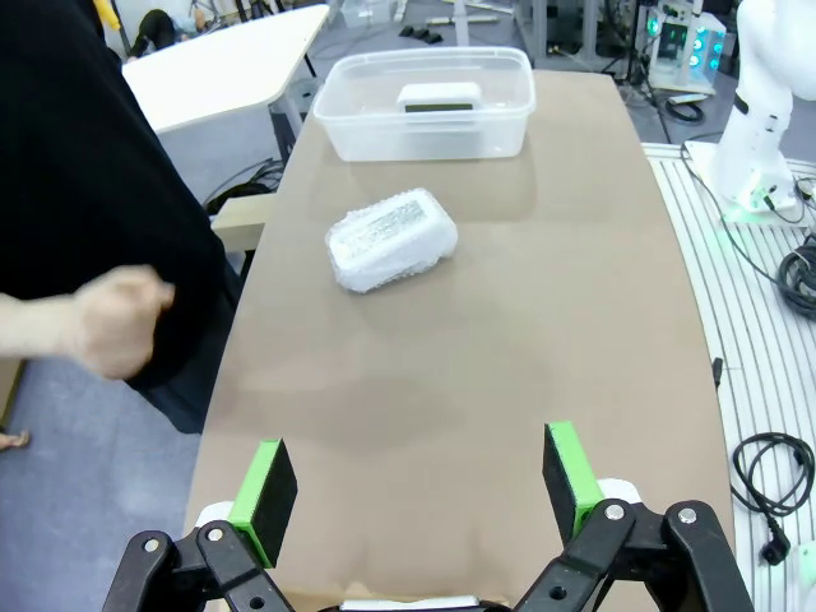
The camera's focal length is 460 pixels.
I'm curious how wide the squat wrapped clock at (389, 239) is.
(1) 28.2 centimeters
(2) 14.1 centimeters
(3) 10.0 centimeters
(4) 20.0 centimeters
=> (3)
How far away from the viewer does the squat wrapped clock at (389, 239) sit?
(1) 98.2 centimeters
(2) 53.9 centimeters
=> (2)
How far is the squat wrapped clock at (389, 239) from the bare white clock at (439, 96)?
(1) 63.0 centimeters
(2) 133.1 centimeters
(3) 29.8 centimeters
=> (3)
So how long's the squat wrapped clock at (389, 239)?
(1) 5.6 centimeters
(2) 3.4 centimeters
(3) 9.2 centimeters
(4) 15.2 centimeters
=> (4)
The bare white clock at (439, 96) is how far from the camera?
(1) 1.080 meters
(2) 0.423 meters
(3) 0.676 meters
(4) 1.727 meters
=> (3)
